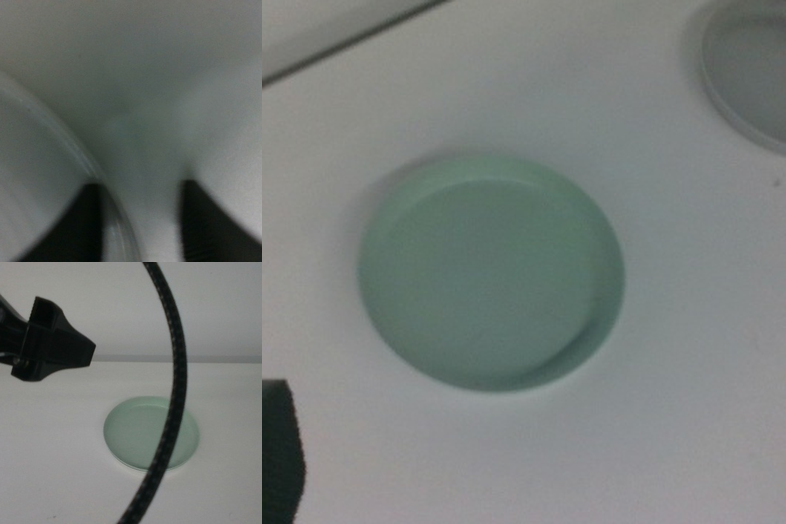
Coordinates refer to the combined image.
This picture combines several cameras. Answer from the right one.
Please report the left/right offset of the mint green bowl at pixel x=487, y=271 from the gripper.
Answer:
Left: 4.2 centimetres.
Along the approach axis only, how far from the fingertips to the mint green bowl at pixel x=487, y=271?
Answer:
36.1 centimetres.
